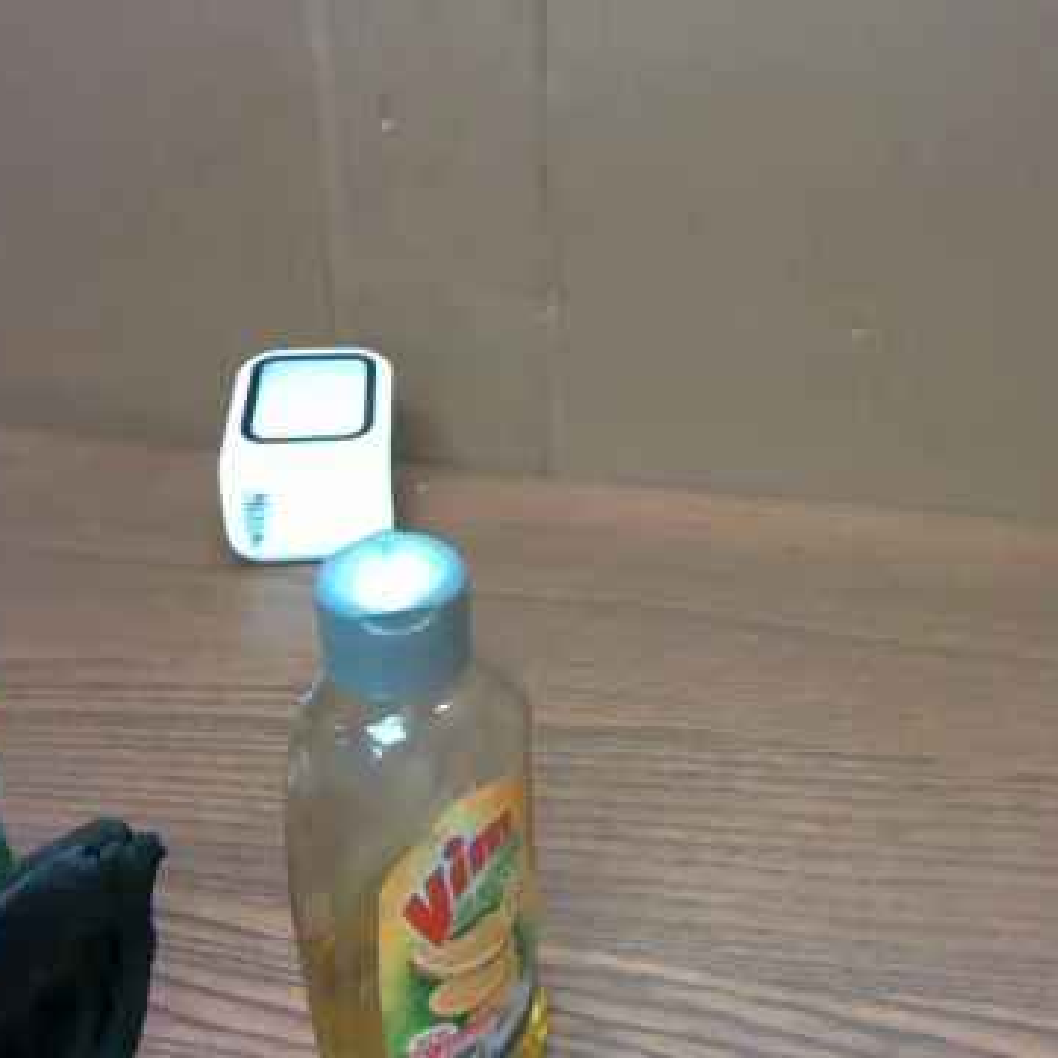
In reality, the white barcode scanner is 3 in wide.
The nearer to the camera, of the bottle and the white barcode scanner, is the bottle.
